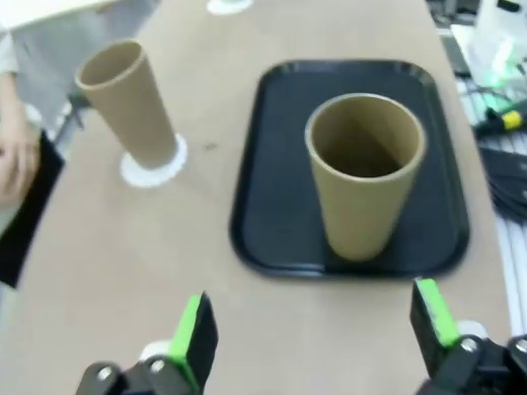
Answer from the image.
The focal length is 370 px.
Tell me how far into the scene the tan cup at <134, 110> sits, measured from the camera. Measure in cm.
Approximately 38.6 cm.
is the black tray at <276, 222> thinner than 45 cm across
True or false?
True.
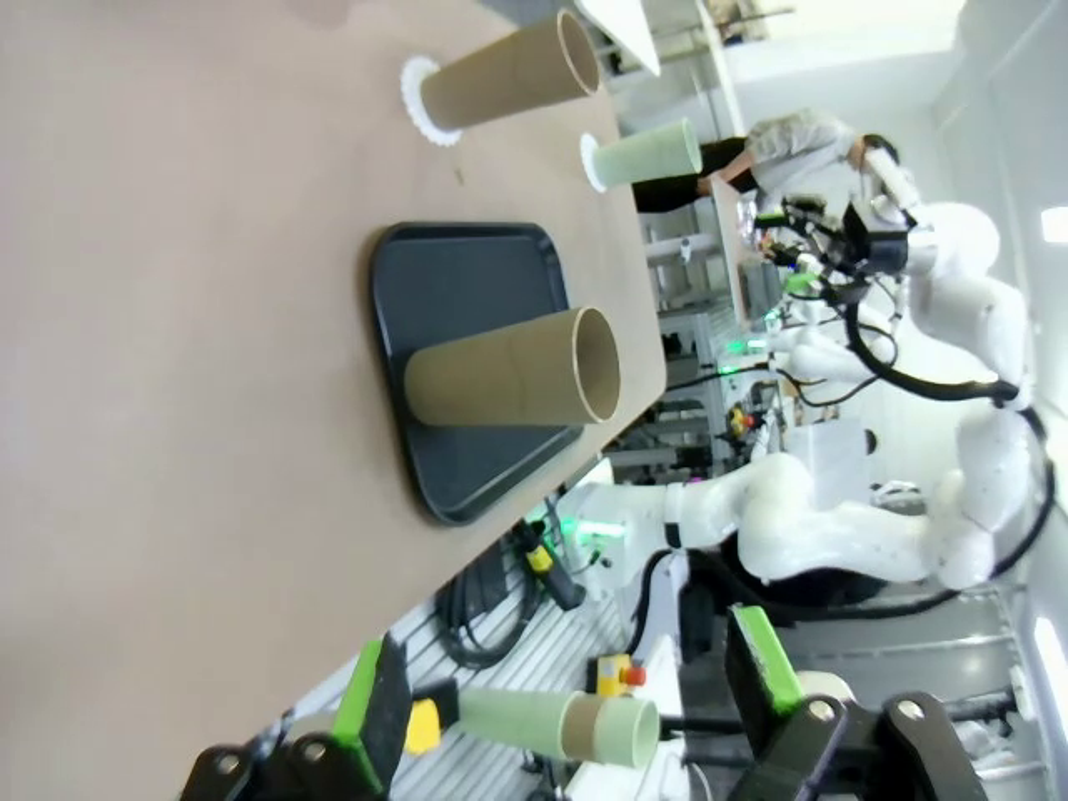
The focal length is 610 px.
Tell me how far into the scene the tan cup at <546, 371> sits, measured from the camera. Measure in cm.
Approximately 40.6 cm.
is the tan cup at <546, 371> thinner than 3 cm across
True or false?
False.
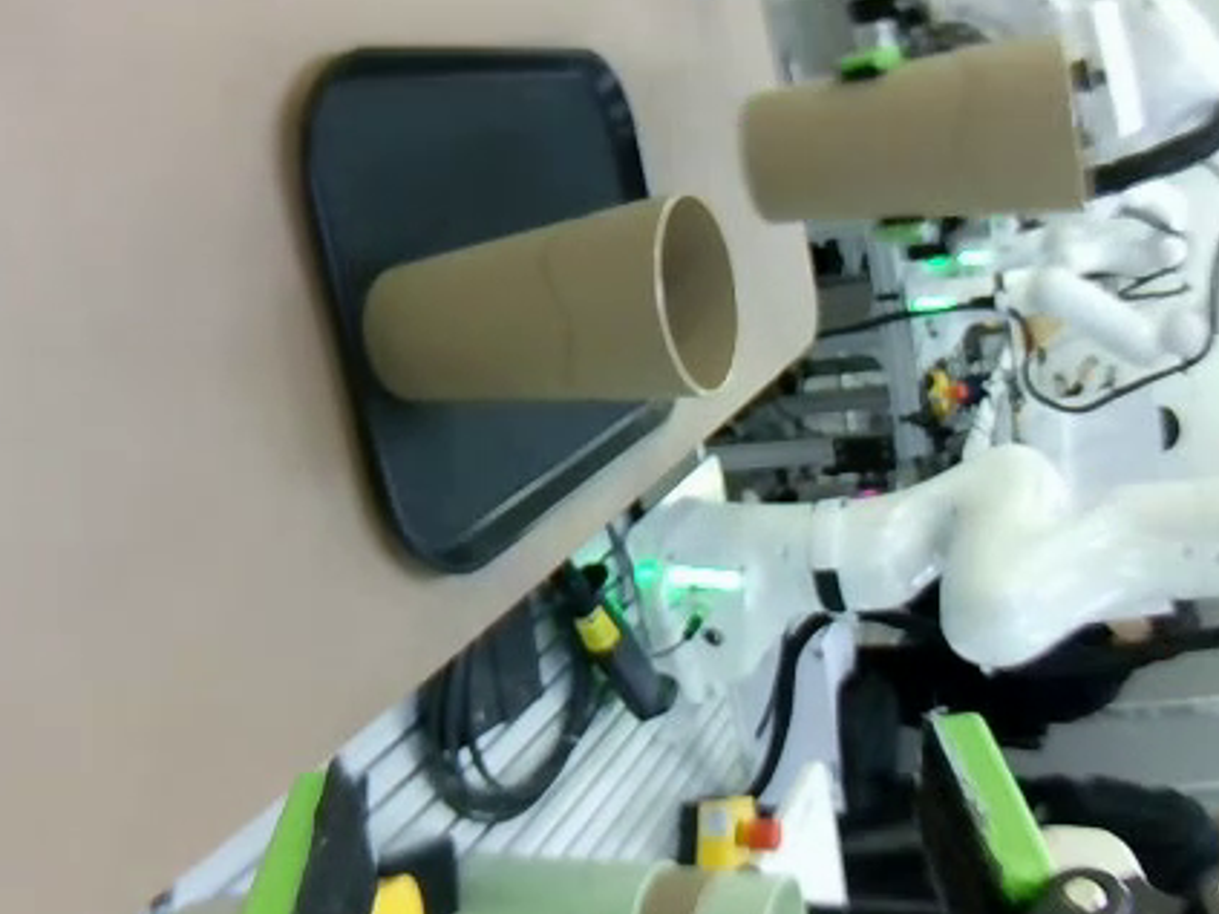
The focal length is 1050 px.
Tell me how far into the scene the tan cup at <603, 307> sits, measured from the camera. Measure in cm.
Approximately 40.6 cm.
